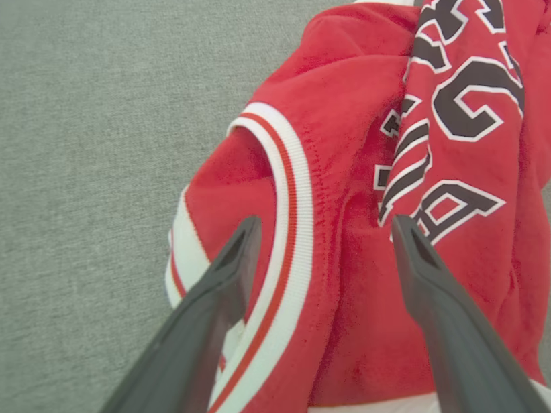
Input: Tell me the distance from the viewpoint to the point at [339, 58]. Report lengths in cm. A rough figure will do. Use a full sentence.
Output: Judging by eye, the point at [339, 58] is 16 cm from the camera.
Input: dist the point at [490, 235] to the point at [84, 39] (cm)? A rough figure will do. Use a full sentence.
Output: The estimated distance from the point at [84, 39] to the point at [490, 235] is 26 cm.
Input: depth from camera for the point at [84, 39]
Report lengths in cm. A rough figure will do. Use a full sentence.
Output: From where the picture was taken, the point at [84, 39] is about 22 cm away.
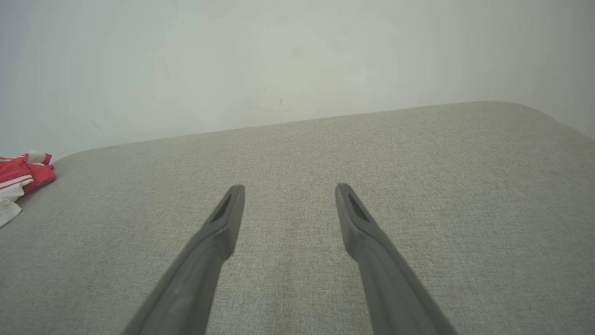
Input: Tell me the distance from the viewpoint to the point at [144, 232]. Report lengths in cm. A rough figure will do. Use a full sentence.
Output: Judging by eye, the point at [144, 232] is 24 cm from the camera.
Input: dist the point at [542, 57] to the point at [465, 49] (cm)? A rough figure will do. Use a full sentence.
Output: The estimated distance from the point at [465, 49] to the point at [542, 57] is 18 cm.
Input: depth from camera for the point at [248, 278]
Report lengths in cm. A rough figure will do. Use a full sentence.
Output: From where the picture was taken, the point at [248, 278] is about 19 cm away.
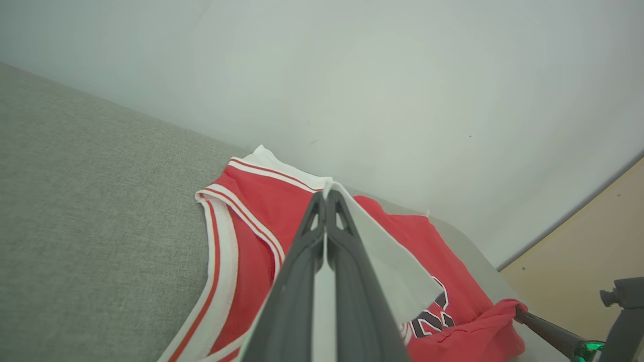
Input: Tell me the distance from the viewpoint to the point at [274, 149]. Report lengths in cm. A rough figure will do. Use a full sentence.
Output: Judging by eye, the point at [274, 149] is 54 cm from the camera.
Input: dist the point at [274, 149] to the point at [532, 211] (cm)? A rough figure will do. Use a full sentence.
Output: The estimated distance from the point at [532, 211] to the point at [274, 149] is 104 cm.
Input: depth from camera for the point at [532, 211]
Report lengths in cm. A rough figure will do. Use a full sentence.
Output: From where the picture was taken, the point at [532, 211] is about 93 cm away.
